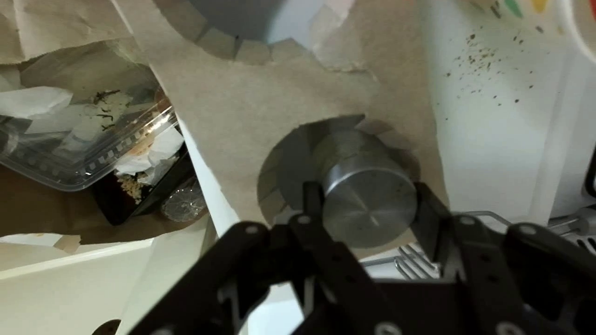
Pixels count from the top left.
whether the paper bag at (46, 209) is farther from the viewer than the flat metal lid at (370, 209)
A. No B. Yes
B
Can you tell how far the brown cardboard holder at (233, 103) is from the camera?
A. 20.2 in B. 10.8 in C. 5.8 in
C
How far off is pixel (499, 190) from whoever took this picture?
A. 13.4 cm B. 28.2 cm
B
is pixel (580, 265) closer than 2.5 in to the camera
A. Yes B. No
B
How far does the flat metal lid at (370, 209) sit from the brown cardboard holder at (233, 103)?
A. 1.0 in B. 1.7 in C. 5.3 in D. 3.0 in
D
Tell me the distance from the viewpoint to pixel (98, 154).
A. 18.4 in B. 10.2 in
A
